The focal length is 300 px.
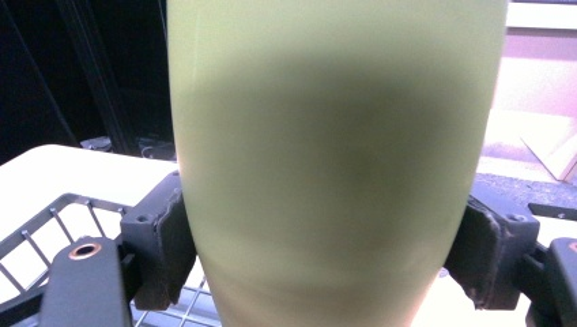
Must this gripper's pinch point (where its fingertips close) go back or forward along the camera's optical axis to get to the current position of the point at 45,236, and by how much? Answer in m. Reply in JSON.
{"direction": "forward", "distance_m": 0.201}

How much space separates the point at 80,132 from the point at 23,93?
266mm

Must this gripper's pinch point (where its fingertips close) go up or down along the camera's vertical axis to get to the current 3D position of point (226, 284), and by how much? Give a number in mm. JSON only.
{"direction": "down", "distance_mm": 22}

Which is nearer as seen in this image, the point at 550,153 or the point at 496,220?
the point at 496,220

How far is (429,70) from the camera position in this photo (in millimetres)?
44

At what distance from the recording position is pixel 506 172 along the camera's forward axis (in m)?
1.56

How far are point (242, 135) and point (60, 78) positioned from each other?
4.559 ft

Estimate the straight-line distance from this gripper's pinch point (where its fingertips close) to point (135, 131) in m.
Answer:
1.51

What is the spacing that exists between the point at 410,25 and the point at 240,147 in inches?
1.24

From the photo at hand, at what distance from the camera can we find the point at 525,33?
1.19m

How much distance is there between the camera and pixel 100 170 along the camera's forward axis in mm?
401

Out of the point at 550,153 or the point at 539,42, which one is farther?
the point at 550,153

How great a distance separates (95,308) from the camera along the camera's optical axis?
0.05m

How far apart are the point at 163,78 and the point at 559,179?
2.00 meters

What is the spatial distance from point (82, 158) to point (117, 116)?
1001 millimetres

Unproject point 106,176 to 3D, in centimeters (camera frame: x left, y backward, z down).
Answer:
(24.1, -39.2, 1.8)

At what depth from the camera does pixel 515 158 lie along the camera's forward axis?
166.3 cm

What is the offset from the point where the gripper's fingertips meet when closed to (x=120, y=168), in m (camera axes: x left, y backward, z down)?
(0.240, -0.295, 0.000)

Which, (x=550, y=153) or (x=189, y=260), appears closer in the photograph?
(x=189, y=260)

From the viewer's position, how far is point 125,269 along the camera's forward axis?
6.5cm

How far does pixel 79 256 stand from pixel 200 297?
208mm

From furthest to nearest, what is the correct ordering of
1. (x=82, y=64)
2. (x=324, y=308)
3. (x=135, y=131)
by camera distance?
(x=135, y=131)
(x=82, y=64)
(x=324, y=308)

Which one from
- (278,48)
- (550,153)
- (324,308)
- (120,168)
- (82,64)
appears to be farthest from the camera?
(550,153)

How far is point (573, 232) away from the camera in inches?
12.39

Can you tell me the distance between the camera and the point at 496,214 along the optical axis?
69mm

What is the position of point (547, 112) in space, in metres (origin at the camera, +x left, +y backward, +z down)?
(-1.216, -1.374, -0.238)

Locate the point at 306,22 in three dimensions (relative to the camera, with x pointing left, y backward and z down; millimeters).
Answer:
(-3, -41, -20)
